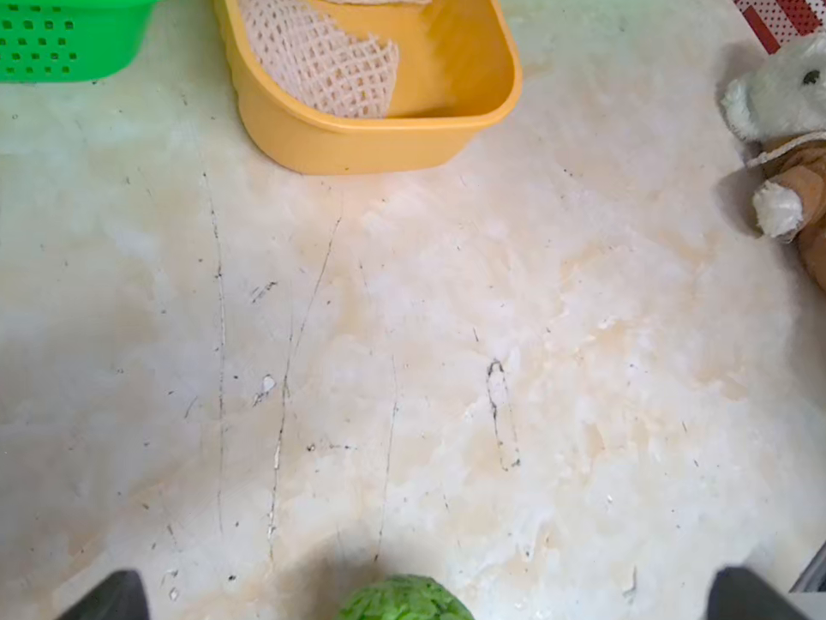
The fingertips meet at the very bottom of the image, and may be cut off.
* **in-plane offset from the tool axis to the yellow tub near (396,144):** Left 16 millimetres / up 8 millimetres
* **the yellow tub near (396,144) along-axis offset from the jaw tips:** 241 millimetres
